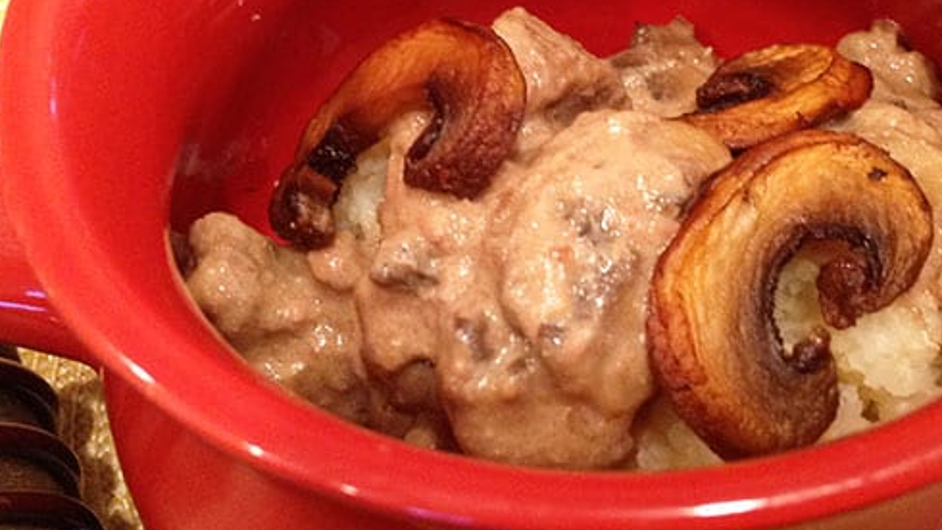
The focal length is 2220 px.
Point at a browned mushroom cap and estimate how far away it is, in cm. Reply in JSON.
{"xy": [746, 267], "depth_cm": 24.1}
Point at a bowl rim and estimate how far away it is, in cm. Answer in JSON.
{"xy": [677, 492], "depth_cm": 20.3}
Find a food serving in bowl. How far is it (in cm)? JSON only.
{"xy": [629, 246], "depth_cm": 24.6}
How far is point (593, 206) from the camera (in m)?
0.248
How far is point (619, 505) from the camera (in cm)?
20.2
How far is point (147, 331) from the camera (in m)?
0.219
